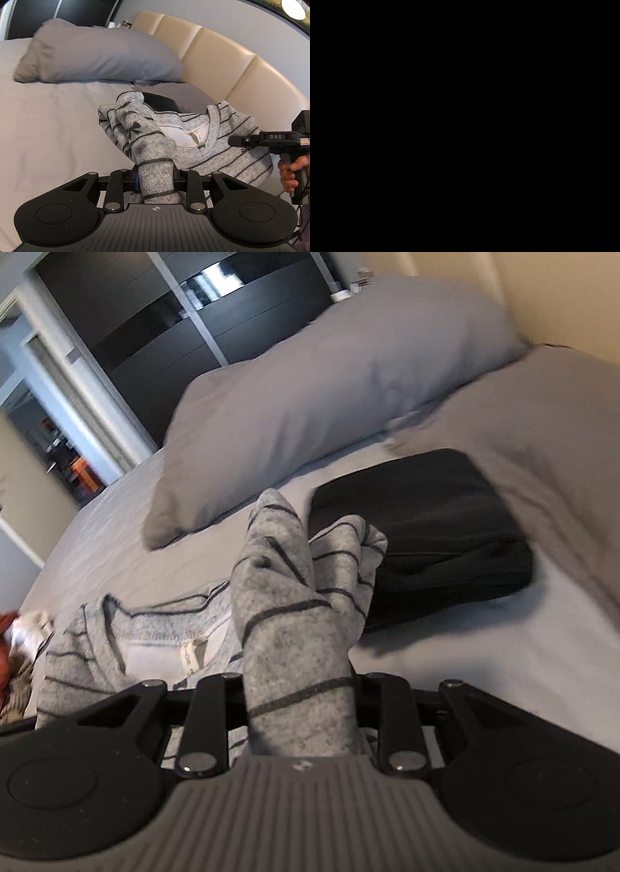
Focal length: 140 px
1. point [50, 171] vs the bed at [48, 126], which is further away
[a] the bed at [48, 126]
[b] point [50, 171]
[a]
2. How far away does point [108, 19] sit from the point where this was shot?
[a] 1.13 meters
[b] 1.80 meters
[b]
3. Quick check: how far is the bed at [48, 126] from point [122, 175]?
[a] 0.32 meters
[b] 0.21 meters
[a]
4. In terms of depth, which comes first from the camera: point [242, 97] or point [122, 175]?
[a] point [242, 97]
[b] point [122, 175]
[b]
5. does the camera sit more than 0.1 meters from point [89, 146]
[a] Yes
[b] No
[a]
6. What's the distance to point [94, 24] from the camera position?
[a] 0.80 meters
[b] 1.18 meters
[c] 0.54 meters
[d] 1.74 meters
[d]
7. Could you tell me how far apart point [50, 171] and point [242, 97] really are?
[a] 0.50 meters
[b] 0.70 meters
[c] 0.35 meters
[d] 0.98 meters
[d]
